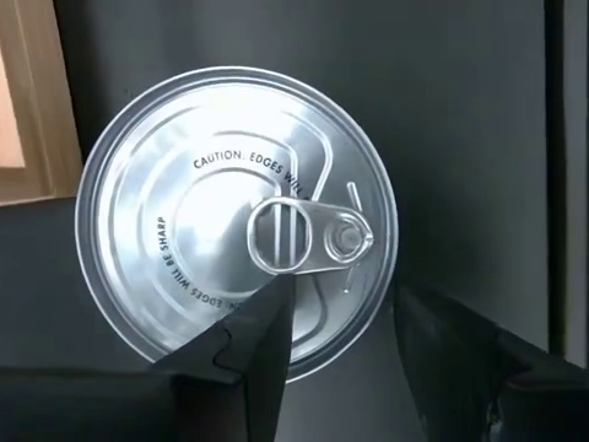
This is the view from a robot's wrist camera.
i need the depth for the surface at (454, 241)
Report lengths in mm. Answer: Approximately 130 millimeters.
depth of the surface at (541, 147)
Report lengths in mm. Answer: Approximately 124 millimeters.
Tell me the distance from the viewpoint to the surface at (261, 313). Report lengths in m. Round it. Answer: Approximately 0.08 meters.
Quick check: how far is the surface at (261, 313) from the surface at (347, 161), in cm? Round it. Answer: Approximately 5 centimeters.
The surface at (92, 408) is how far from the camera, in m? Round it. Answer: Approximately 0.04 meters.
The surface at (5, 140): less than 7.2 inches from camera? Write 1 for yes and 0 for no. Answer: 1
